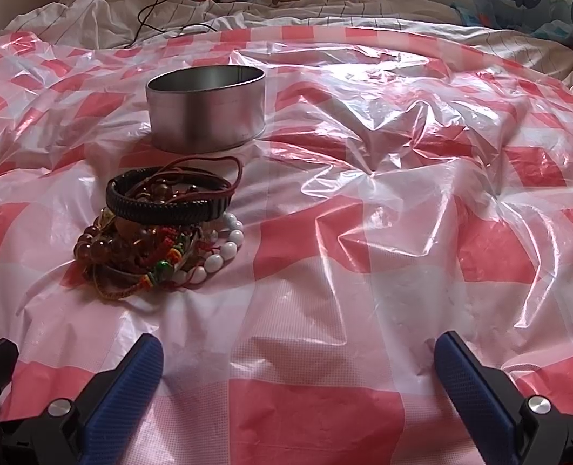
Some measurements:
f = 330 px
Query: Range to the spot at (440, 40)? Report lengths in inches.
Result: 19.5 in
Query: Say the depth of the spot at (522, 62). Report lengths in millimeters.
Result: 556 mm
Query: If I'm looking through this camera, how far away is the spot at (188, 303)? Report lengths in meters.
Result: 0.138 m
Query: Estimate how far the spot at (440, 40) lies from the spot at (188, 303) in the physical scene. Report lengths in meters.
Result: 0.623 m
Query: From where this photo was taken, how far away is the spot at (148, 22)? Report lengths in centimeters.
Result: 68.2 cm
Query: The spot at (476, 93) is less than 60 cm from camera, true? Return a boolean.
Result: true
